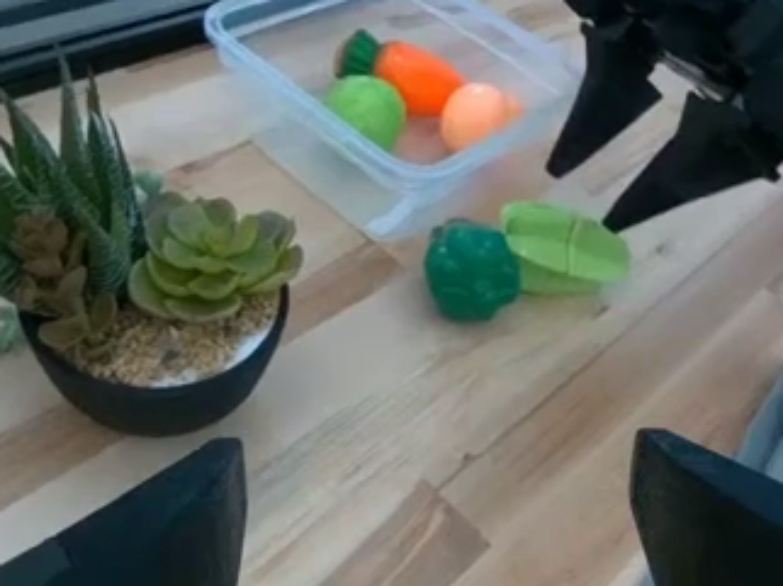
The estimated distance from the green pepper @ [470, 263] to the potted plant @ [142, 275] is 16 cm.
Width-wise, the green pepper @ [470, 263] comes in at 4 cm.
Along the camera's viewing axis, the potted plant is 29 cm out.
